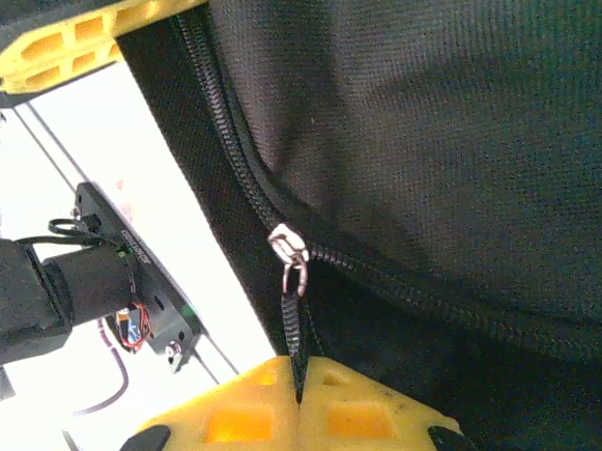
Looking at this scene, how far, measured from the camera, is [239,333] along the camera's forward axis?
11.73 inches

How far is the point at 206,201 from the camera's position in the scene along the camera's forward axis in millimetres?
123

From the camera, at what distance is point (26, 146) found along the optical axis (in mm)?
480

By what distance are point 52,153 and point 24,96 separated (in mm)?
381

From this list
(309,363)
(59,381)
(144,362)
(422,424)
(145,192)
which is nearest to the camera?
(422,424)

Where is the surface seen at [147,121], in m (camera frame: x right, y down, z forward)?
(-0.120, -0.081, 0.317)

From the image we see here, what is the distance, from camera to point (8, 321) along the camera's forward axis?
0.866 ft

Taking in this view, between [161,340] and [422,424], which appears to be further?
[161,340]

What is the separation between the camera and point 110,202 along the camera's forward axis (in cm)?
38.2

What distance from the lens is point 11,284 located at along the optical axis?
27.5 centimetres

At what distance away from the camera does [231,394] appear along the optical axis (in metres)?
0.07

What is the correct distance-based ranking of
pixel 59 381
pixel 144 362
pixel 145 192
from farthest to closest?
pixel 59 381 > pixel 144 362 > pixel 145 192

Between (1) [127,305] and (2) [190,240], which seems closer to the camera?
(2) [190,240]

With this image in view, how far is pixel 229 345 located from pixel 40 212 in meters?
0.34

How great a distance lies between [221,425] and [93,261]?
0.32 metres

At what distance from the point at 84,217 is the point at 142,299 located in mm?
111

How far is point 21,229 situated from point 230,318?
42.2 cm

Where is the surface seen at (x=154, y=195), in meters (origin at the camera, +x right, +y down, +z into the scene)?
(-0.119, -0.024, 0.331)

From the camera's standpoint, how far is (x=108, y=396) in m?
0.48

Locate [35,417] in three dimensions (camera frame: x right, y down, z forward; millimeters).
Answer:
(-448, 324, 676)

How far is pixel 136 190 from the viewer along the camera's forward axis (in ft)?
1.14

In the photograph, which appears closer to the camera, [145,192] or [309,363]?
[309,363]

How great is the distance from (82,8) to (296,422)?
0.09 metres
